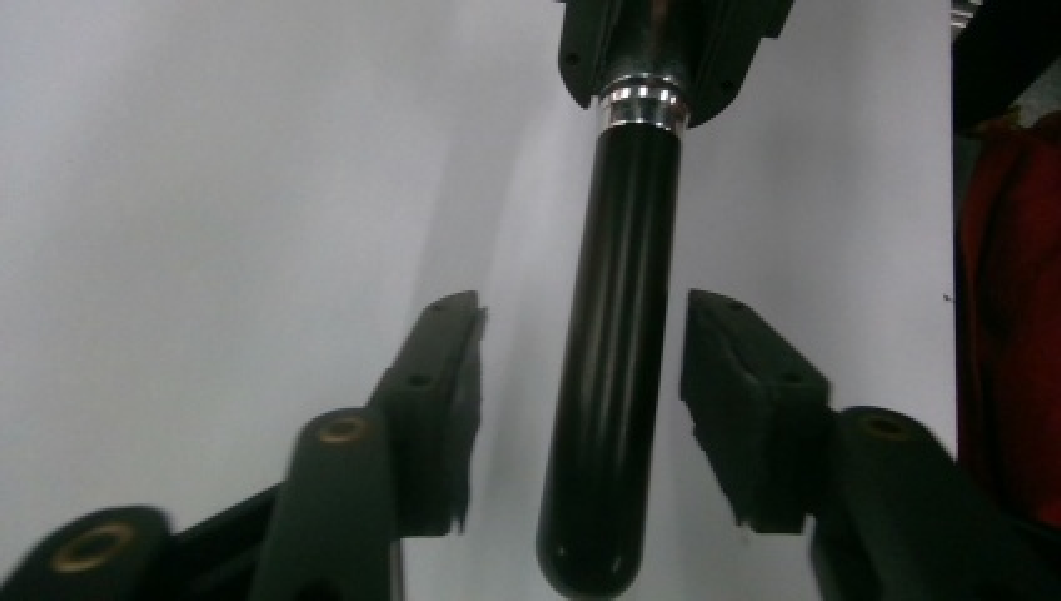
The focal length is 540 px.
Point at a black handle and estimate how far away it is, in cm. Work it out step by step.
Pixel: (591, 527)
Opposite edges: (567, 356), (660, 366)
Span in the image = sqrt((660 - 567)^2 + (366 - 356)^2) = 94 px
True span: about 1.6 cm
Depth = focal length * true span / span in the image = 540 * 1.6 / 94 = 9.2 cm
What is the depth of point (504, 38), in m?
0.186
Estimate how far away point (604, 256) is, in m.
0.097
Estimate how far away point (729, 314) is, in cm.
9.0
